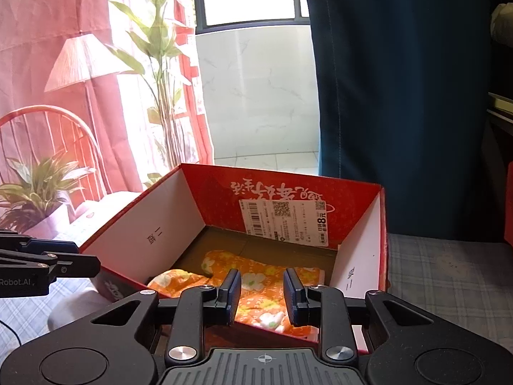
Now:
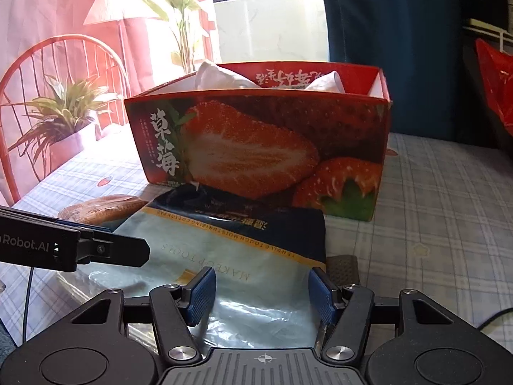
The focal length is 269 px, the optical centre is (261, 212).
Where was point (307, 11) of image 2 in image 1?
[300, 41]
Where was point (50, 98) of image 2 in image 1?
[15, 183]
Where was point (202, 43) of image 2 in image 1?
[184, 93]
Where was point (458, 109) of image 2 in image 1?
[465, 208]
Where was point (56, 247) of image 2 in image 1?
on the gripper
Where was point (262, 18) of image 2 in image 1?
[253, 51]
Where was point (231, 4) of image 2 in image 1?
[220, 35]
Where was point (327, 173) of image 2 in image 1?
hidden
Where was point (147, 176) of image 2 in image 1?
hidden
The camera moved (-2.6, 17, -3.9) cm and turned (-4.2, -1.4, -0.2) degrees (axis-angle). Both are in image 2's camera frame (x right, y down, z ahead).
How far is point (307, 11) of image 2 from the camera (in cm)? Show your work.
Same point in image 1: (300, 41)
Lens distortion: too large to triangulate
Depth: about 156.2 cm
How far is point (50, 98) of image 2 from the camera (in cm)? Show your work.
Same point in image 1: (15, 183)
Lens distortion: too large to triangulate
Depth: about 42.7 cm
